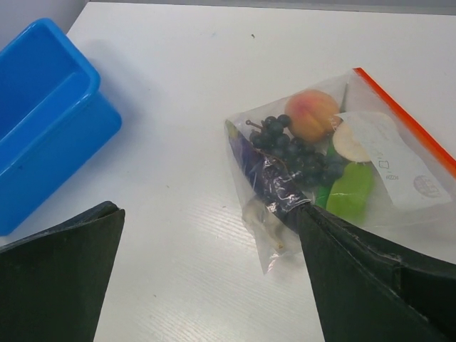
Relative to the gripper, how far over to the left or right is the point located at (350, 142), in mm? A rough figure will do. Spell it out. One hundred fifty-nine millimetres right.
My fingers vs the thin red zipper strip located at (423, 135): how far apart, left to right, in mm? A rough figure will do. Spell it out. Two hundred forty-five millimetres right.
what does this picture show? A gripper's view of a white tabletop with a clear bag of colourful fruit-like items on the right and part of a blue bin on the left.
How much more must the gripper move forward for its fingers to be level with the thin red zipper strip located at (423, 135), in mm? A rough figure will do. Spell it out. One hundred seventy-six millimetres.
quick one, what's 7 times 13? 91
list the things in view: A blue plastic bin, a clear zip bag of fruit-like items with a white label, and two dark gripper fingers on a white table.
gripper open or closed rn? It's open, with a wide gap between the two fingers.
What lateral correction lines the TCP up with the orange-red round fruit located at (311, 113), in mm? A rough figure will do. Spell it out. One hundred twenty-eight millimetres right.
